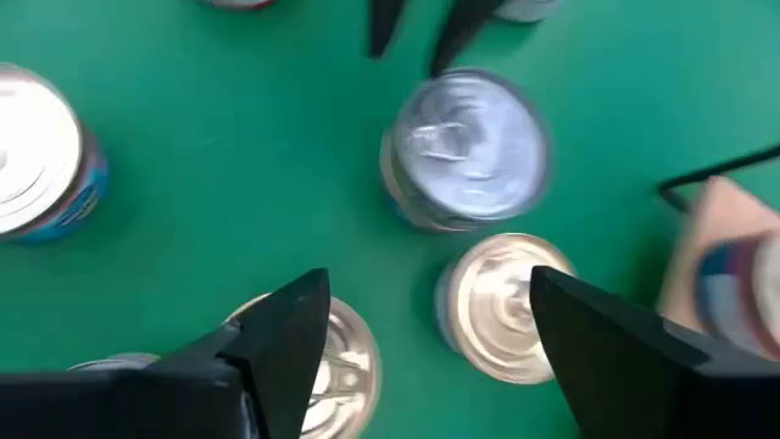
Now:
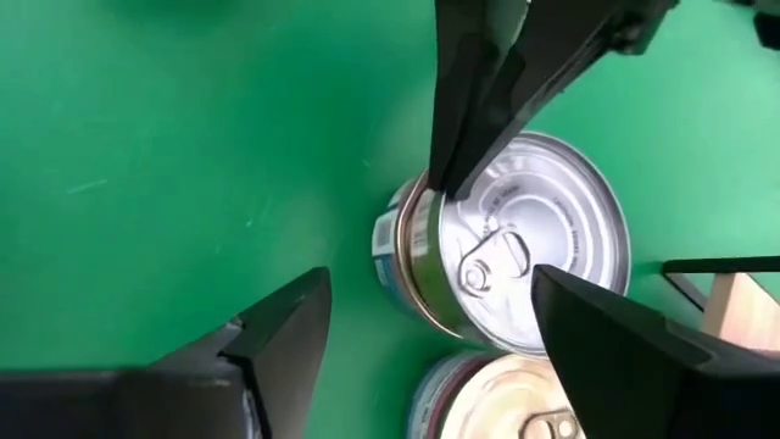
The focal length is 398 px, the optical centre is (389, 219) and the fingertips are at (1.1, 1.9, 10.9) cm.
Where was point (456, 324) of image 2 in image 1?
[449, 220]
